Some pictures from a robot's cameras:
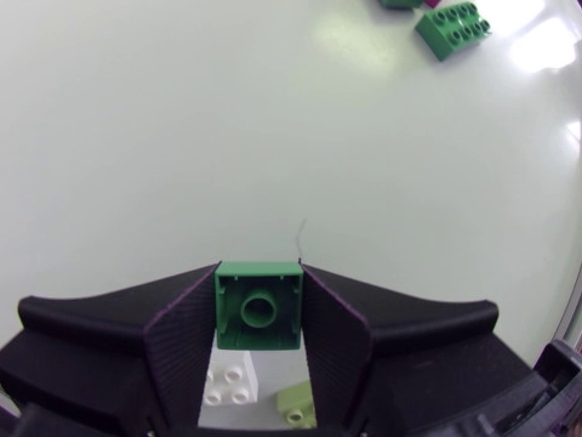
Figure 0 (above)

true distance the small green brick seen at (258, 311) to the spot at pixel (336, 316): 45 mm
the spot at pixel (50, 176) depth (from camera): 133 mm
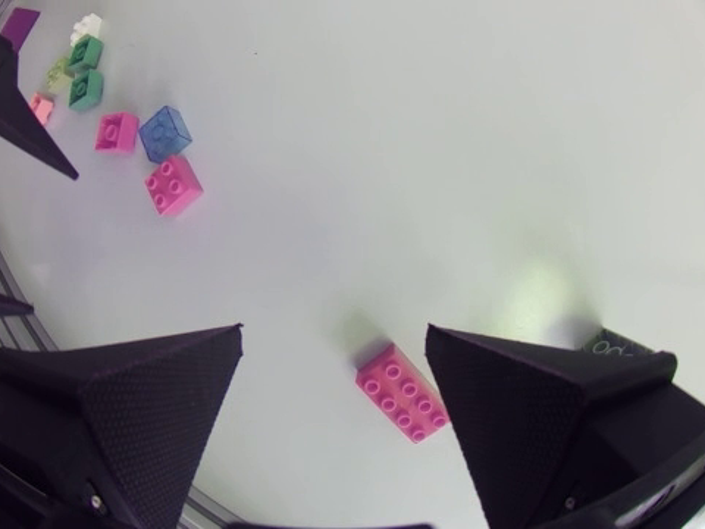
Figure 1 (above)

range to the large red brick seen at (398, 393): 193 mm
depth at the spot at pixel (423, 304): 207 mm
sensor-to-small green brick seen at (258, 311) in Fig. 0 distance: 102 mm
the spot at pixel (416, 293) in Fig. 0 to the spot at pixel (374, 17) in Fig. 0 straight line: 179 mm
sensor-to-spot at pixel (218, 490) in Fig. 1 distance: 240 mm
